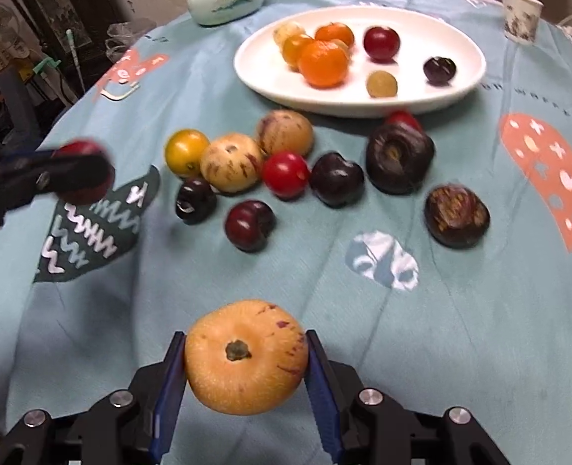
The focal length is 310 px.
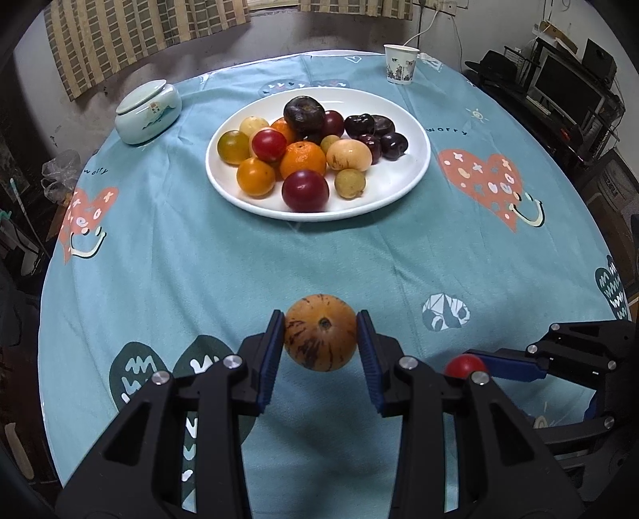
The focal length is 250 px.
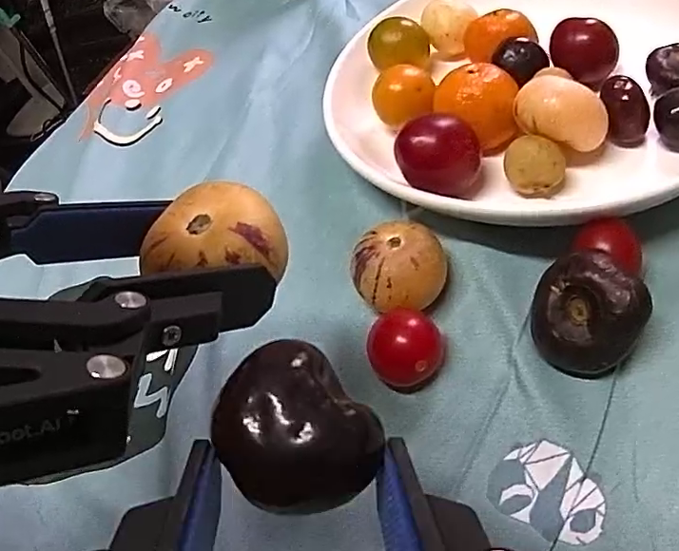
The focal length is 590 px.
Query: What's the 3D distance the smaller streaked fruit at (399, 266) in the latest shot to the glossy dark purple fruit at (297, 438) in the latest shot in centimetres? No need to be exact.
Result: Estimated: 14 centimetres.
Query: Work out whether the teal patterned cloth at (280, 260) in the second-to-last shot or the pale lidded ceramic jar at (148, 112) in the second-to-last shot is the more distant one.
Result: The pale lidded ceramic jar is the farther one.
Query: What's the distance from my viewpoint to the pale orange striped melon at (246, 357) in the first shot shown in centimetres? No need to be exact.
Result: Around 9 centimetres.
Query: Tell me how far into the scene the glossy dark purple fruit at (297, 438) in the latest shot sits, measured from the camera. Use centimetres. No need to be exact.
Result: That's 11 centimetres.
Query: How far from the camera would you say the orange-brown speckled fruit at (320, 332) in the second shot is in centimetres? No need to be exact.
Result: I'd estimate 11 centimetres.
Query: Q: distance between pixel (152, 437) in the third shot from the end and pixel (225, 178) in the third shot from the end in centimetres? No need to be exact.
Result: Close to 17 centimetres.
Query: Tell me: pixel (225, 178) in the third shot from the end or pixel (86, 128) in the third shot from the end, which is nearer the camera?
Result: Pretty sure it's pixel (225, 178) in the third shot from the end.
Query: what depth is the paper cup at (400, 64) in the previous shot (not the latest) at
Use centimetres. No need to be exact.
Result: Its depth is about 35 centimetres.
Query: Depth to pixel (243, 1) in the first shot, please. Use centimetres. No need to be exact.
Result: The depth is 41 centimetres.
